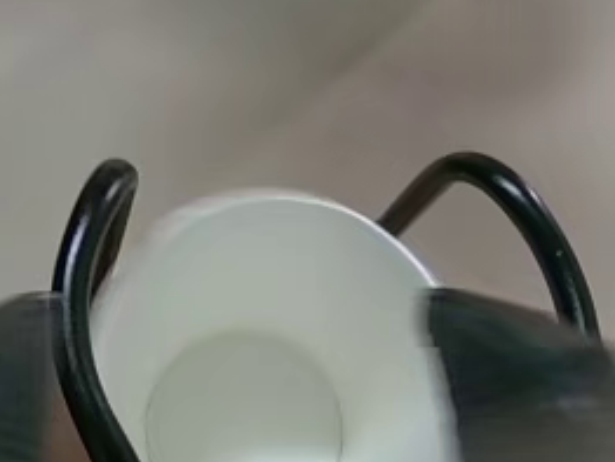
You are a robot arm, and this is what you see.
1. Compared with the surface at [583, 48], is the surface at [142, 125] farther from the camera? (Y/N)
N
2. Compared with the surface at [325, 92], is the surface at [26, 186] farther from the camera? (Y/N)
N
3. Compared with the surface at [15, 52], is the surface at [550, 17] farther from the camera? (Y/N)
Y
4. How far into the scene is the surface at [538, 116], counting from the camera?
Approximately 0.335m.
